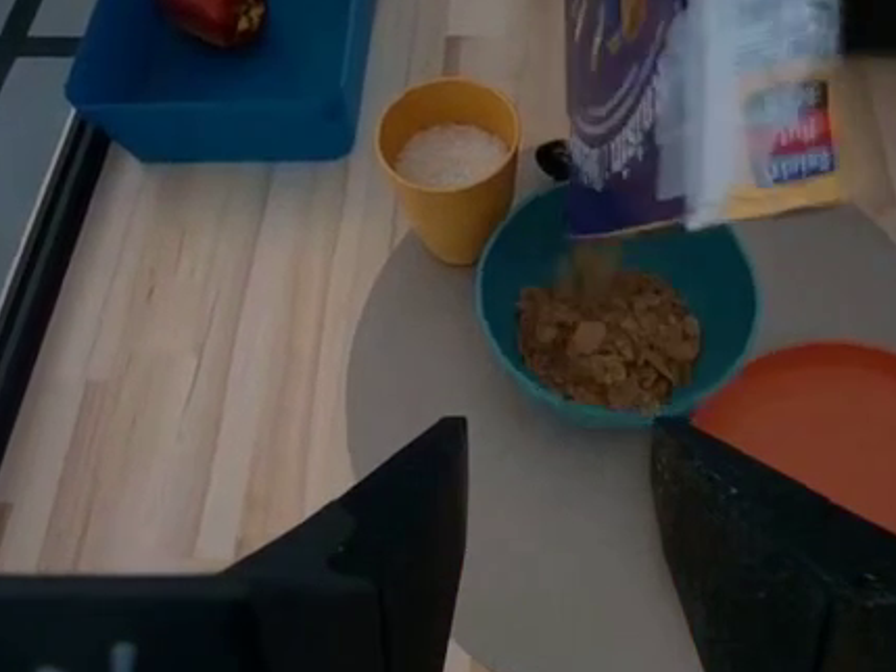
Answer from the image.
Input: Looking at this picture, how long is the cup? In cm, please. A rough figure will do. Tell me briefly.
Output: Best guess, 11cm.
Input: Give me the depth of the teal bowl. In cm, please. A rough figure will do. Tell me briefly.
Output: 39cm or so.
